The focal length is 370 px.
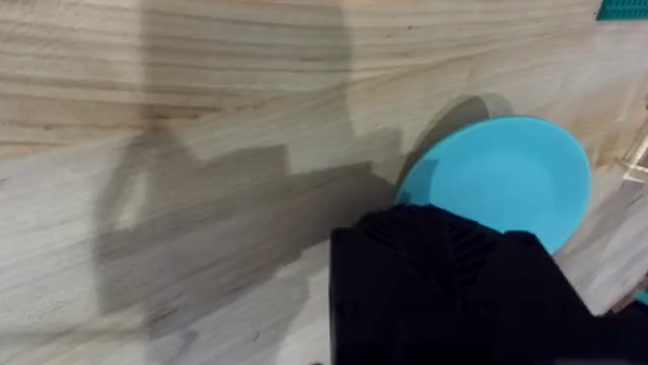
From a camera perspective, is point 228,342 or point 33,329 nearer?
point 33,329

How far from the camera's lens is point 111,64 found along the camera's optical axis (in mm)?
106

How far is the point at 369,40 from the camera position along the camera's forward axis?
0.490 ft

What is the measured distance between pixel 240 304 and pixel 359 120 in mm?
104

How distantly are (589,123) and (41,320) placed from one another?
37.1 cm

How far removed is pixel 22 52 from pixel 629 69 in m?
0.383

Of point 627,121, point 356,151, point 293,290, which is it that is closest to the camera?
point 356,151

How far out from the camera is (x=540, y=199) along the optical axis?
0.209m

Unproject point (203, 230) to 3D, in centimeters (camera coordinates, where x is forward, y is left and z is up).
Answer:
(14.7, 4.7, -1.8)

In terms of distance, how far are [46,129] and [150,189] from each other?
0.035 m

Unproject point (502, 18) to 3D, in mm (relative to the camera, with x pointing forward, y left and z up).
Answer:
(186, -92, 85)

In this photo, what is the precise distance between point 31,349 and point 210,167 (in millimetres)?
90

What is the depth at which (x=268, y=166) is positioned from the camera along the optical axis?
15.1cm

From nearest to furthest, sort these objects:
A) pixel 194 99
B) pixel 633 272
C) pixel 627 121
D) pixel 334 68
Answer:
pixel 194 99 → pixel 334 68 → pixel 627 121 → pixel 633 272

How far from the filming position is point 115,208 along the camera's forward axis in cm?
12.5

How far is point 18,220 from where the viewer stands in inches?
4.36

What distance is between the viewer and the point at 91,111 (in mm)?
108

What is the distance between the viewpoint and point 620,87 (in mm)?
300

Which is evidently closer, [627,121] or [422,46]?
[422,46]

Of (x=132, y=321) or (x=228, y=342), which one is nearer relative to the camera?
(x=132, y=321)

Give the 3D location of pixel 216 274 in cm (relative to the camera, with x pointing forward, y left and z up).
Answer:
(16.1, 4.6, -3.8)

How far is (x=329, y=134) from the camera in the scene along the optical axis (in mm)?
160

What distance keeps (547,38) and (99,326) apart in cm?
26.9
